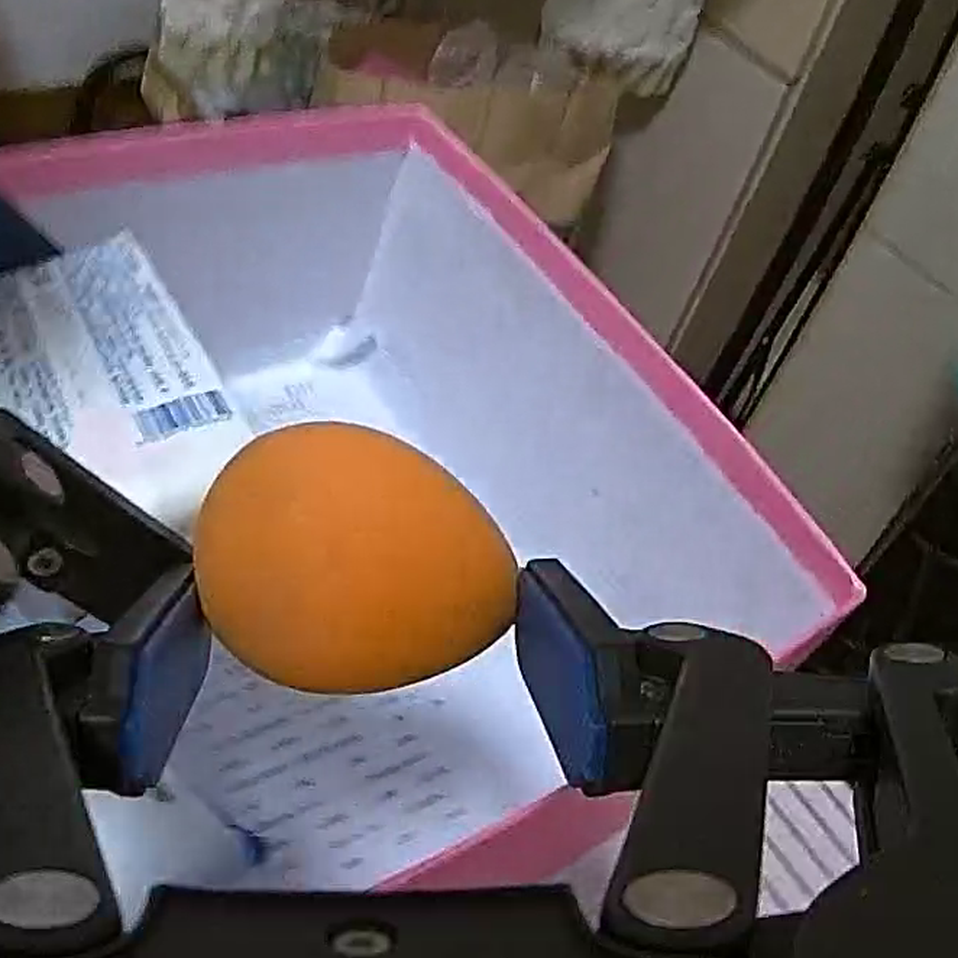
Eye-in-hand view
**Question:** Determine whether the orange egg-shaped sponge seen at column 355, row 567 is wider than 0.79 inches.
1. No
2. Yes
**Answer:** 2

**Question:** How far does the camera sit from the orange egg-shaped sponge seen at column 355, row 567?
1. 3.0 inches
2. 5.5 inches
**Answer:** 2

